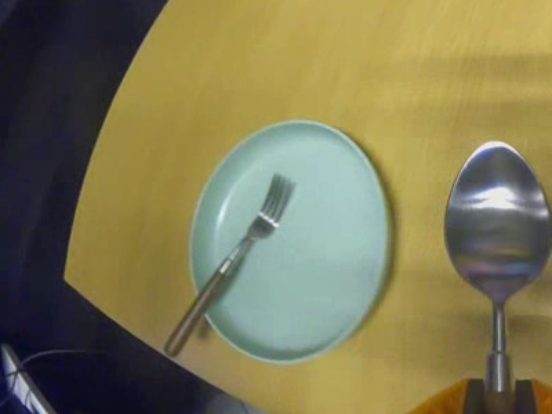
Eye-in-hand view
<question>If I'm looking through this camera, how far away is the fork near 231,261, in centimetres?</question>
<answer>40.3 centimetres.</answer>
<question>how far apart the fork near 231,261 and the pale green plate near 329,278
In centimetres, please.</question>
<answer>It's about 10.0 centimetres.</answer>
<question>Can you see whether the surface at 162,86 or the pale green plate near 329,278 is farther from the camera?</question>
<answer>The surface at 162,86 is further.</answer>
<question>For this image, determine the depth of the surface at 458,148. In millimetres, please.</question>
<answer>Looks like 304 millimetres.</answer>
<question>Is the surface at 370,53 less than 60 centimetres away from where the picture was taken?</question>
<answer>Yes.</answer>
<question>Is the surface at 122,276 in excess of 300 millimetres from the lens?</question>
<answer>Yes.</answer>
